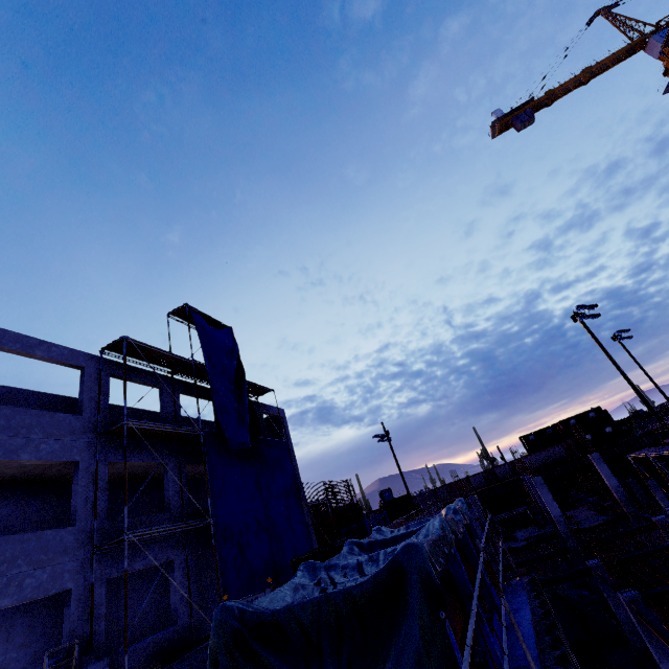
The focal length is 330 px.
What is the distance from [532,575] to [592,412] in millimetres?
56002

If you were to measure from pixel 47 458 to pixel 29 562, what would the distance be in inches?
123

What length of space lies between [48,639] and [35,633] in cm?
57

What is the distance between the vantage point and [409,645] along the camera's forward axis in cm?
248

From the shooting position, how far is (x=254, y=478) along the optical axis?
18.3 meters

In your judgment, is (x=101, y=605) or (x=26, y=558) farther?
(x=101, y=605)

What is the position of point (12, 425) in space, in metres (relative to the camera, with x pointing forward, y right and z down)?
(11.14, -10.74, 3.05)

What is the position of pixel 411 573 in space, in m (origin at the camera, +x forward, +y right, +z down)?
(2.86, 0.66, 2.04)

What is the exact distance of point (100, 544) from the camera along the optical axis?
11750 mm

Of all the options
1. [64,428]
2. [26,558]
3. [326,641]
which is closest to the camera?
[326,641]

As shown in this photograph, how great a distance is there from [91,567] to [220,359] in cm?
1090

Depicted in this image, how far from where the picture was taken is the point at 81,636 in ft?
33.7

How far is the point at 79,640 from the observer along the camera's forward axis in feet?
33.5

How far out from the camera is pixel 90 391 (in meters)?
14.1

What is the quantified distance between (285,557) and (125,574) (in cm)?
902

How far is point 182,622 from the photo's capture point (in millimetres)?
13156

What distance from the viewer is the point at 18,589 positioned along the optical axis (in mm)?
9539

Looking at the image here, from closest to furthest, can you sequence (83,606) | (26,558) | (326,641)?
(326,641) → (26,558) → (83,606)

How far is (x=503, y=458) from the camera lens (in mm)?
59094

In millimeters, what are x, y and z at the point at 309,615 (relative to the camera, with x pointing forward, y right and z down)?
(3188, -234, 2675)

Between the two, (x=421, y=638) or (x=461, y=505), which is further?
(x=461, y=505)

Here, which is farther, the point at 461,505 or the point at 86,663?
the point at 86,663

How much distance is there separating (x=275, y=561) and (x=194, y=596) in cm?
394
